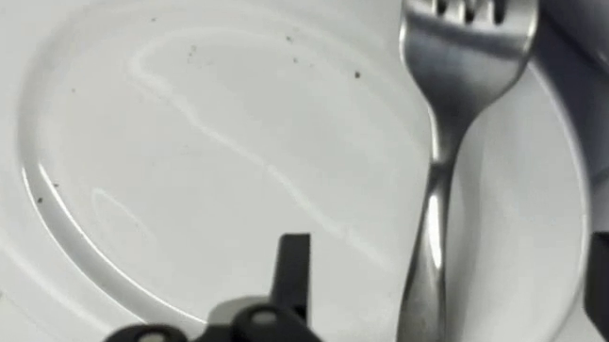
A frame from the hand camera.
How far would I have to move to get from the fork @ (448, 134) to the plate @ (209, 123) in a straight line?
That's roughly 74 mm.
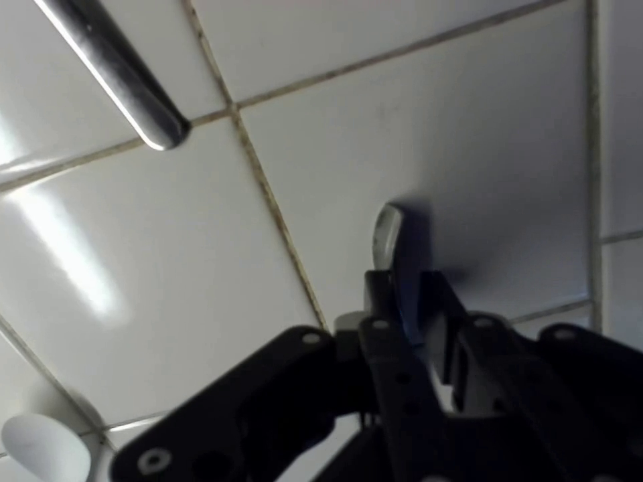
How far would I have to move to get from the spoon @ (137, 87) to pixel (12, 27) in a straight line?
That's roughly 34 mm.
